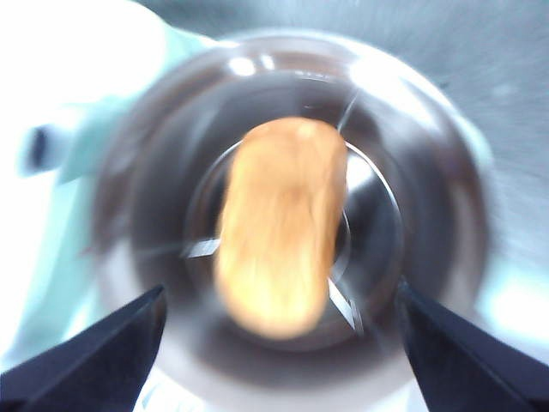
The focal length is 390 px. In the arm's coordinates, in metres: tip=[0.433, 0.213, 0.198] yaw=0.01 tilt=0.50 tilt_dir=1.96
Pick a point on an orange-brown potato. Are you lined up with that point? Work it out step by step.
Orange-brown potato: at (282, 224)
Spot straight below the gripper: (297, 287)
Error right in the image ≈ -0.006 m
Error up in the image ≈ 0.024 m
Image right, in the arm's axes = (cos(yaw), sin(yaw)) = (cos(0.01), sin(0.01)) = (1.000, 0.010)
Image up, in the arm's axes = (-sin(yaw), cos(yaw)) = (-0.010, 1.000)
Move = error right × image right + error up × image up = -0.006 × (1.000, 0.010) + 0.024 × (-0.010, 1.000) = (-0.006, 0.024) m
New position = tip + move = (0.433, 0.213) + (-0.006, 0.024) = (0.427, 0.237) m
Distance to move = √((-0.006)² + 0.024²) = 0.025 m
Lined up (within 0.02 m)? 0.025 ≥ 0.02, so no
